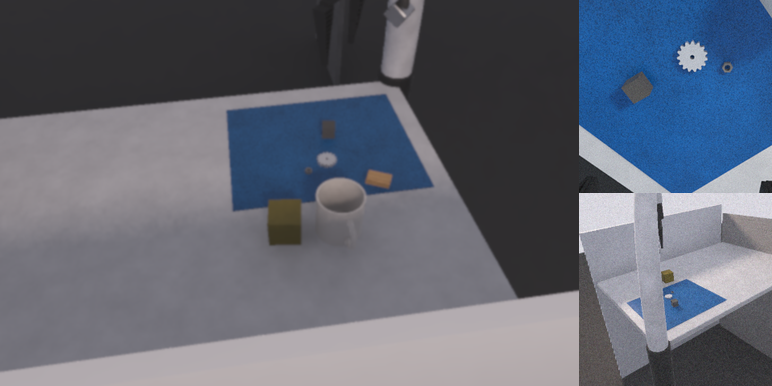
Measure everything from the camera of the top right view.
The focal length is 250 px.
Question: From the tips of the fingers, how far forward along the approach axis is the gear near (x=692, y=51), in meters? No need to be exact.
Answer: Something like 0.24 metres.

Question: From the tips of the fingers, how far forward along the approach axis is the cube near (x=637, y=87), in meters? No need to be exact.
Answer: Something like 0.23 metres.

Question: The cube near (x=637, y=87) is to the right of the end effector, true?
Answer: No.

